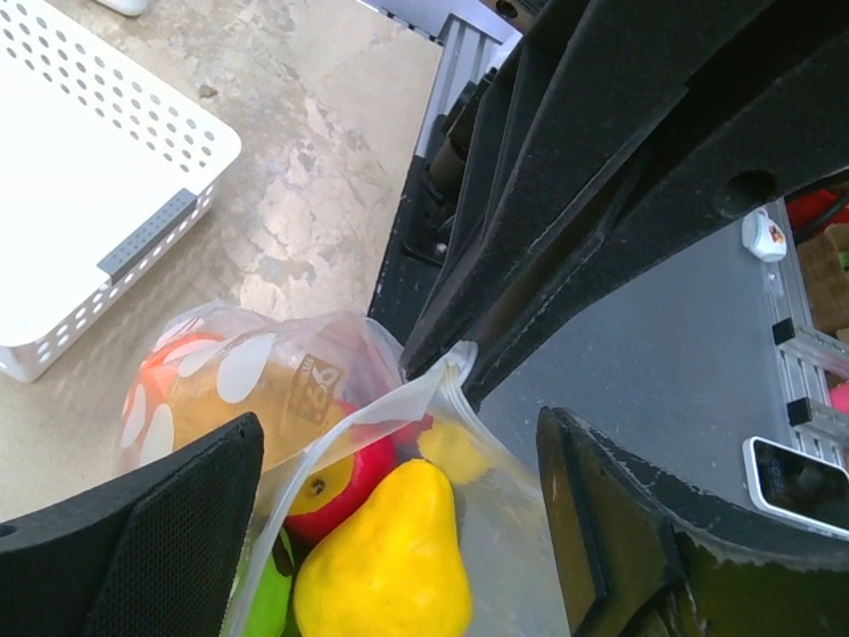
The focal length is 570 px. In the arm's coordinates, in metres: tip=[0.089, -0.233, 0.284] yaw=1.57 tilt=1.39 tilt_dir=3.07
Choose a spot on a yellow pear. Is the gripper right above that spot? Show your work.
Yellow pear: pixel (378, 559)
Spot straight below the gripper: (408, 417)
Offset right in the image ~ 0.027 m (as if seen from straight overhead; perspective puts the point's pixel left of the landing spot)
Offset up in the image ~ -0.020 m
Image right, in the arm's axes = (cos(yaw), sin(yaw)) = (cos(1.57), sin(1.57)) = (0.001, 1.000)
Image up, in the arm's axes = (-sin(yaw), cos(yaw)) = (-1.000, 0.001)
Move = offset right * image right + offset up * image up = 0.027 * (0.001, 1.000) + (-0.020) * (-1.000, 0.001) = (0.020, 0.027) m
Target = tip + move = (0.089, -0.233) + (0.020, 0.027) = (0.109, -0.206) m
Length of the move = sqrt(0.020**2 + 0.027**2) = 0.034 m
Lined up (within 0.02 m)? 0.034 >= 0.02, so no
